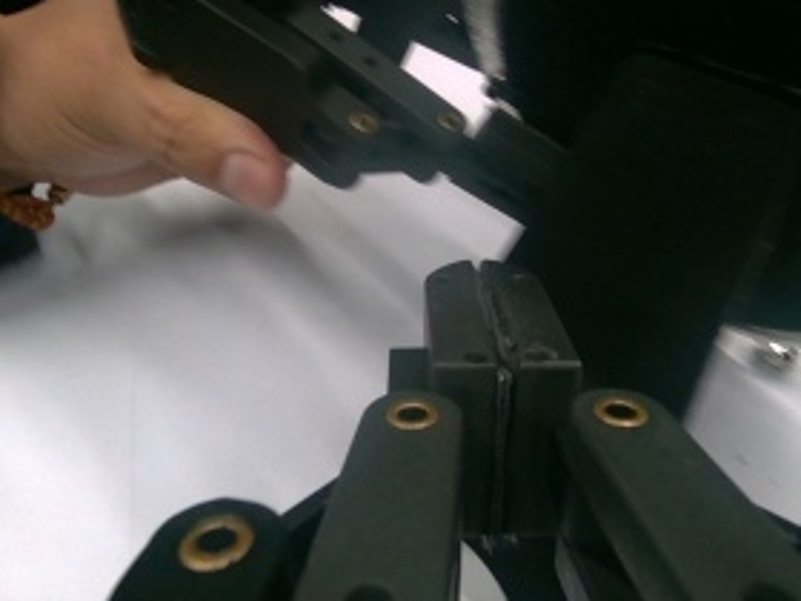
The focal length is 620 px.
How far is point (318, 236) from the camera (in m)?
0.250
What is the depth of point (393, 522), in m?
0.054
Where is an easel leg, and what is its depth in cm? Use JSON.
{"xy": [662, 247], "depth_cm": 12.4}
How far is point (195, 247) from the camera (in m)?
0.249
